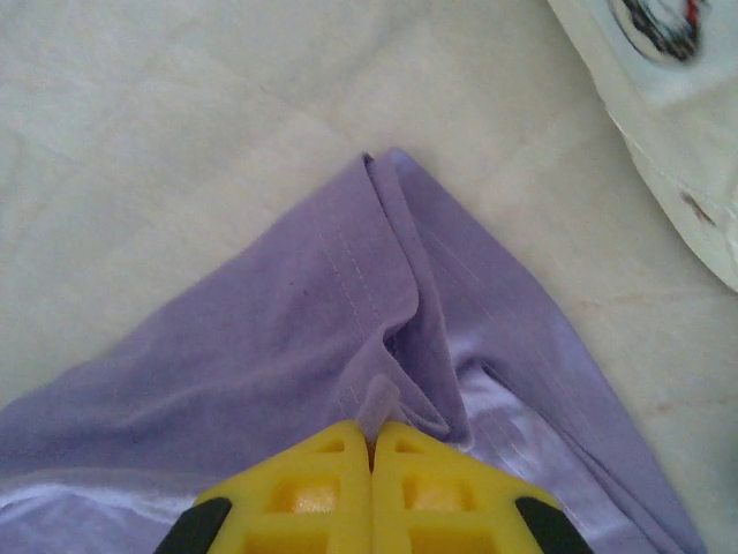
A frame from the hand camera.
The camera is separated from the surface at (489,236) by sixteen centimetres.
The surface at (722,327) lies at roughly seventeen centimetres from the camera.
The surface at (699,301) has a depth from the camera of seventeen centimetres.
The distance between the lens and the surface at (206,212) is seventeen centimetres.
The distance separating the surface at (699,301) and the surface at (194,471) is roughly twenty centimetres.
